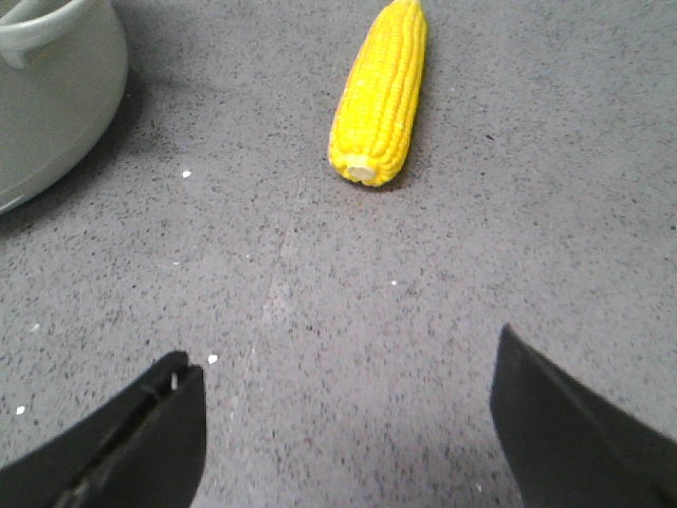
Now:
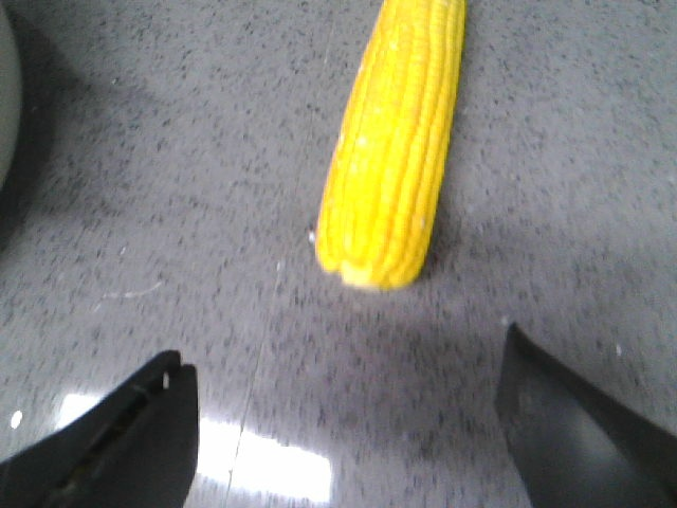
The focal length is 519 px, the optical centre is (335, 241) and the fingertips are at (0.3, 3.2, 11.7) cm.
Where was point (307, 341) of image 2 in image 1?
[321, 225]
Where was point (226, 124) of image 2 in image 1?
[264, 102]
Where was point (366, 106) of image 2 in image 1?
[362, 66]
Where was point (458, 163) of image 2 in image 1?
[427, 121]
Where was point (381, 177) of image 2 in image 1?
[373, 98]
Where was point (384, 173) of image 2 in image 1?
[375, 96]
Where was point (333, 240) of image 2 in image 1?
[341, 135]
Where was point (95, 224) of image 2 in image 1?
[168, 159]
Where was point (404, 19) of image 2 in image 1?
[386, 24]
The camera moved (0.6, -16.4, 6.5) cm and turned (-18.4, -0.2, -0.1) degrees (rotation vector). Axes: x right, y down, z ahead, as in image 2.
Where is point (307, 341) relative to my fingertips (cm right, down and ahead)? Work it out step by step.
In image 1: (321, 225)
Lens distortion: small
Without the rotation = (321, 225) rotated by (18.4, 0.2, 0.1) degrees = (322, 50)
Parallax in y = 50 - 341 = -291 px
Pixels from centre = 50 - 241 = -191 px
Depth = (focal length · move down - pixels from centre · move ahead) / parallax = (519 · (-16.4) - (-191) · 6.5) / (-291) = (-8511.6 - (-1241.5)) / (-291) = -7270.1 / (-291) = 25.0 cm
Right of the camera = (x - centre x) · depth / focal length = (307 - 335) · 25.0 / 519 = -1.3 cm
Down from the camera = (y - centre y) · depth / focal length = (341 - 241) · 25.0 / 519 = 4.8 cm
Offset = (right, down, depth) - fingertips = (-1.3, 4.8, 25.0) - (0.3, 3.2, 11.7) = (-1.6, 1.6, 13.3) cm
Between the fingers? no
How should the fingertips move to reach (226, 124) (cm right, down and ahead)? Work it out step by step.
In image 1: (264, 102)
Lens distortion: small
Without the rotation = (264, 102) rotated by (18.4, 0.2, 0.1) degrees = (255, -101)
Parallax in y = -101 - 124 = -225 px
Pixels from centre = -101 - 241 = -342 px
Depth = (focal length · move down - pixels from centre · move ahead) / parallax = (519 · (-16.4) - (-342) · 6.5) / (-225) = (-8511.6 - (-2223)) / (-225) = -6288.6 / (-225) = 27.9 cm
Right of the camera = (x - centre x) · depth / focal length = (226 - 335) · 27.9 / 519 = -5.9 cm
Down from the camera = (y - centre y) · depth / focal length = (124 - 241) · 27.9 / 519 = -6.3 cm
Offset = (right, down, depth) - fingertips = (-5.9, -6.3, 27.9) - (0.3, 3.2, 11.7) = (-6.2, -9.5, 16.2) cm
Between the fingers? no
